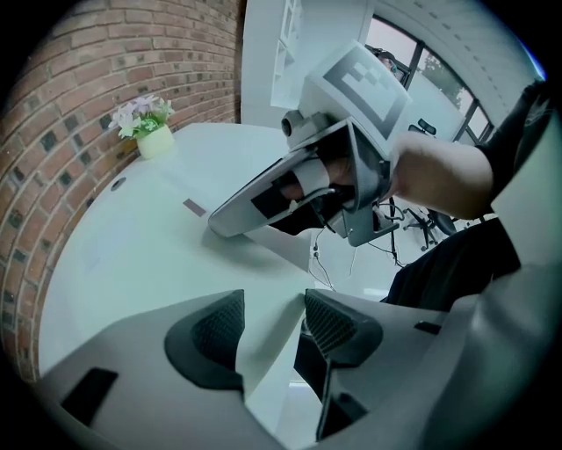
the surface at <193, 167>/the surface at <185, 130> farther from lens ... The surface at <185, 130>
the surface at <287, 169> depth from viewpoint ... 7.4 cm
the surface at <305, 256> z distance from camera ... 18.3 cm
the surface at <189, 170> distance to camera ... 26.9 cm
